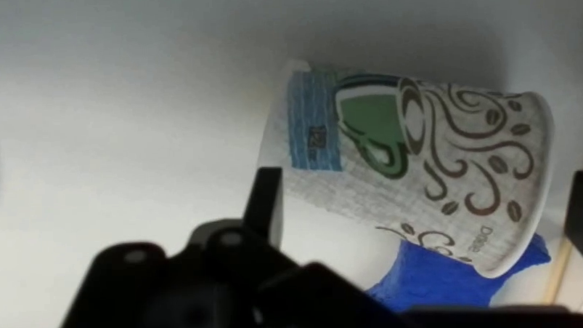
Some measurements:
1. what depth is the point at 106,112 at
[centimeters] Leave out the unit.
28.8
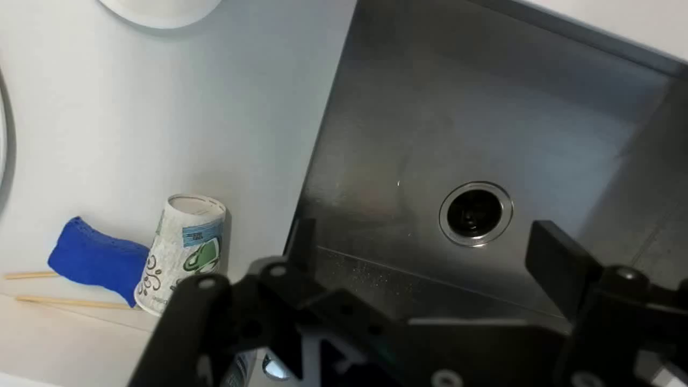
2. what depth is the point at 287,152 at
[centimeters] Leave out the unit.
42.5
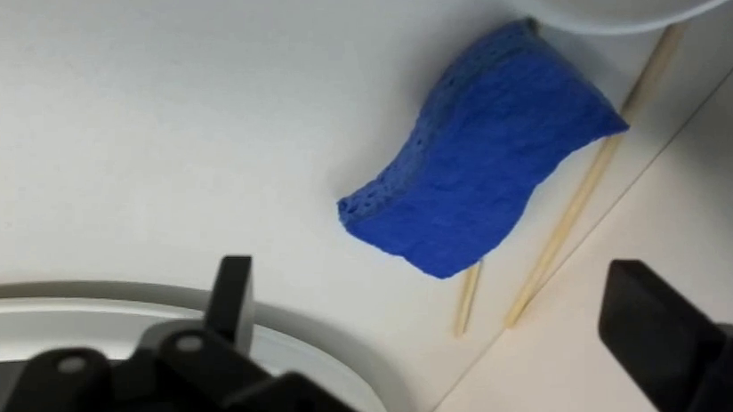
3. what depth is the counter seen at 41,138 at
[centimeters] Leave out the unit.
24.0
